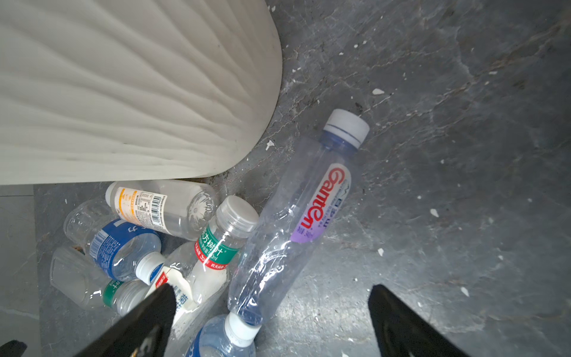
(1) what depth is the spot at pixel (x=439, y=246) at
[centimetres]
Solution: It's roughly 15.6 cm from the lens.
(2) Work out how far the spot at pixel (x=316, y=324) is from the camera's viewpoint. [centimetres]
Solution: Maybe 19.3 cm.
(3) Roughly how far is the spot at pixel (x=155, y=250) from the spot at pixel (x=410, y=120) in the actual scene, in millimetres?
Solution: approx 309 mm
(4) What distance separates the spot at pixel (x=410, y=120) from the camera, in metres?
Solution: Close to 0.166 m.
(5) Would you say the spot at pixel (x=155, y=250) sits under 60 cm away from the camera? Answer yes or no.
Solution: yes
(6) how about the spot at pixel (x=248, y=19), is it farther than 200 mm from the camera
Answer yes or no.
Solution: no
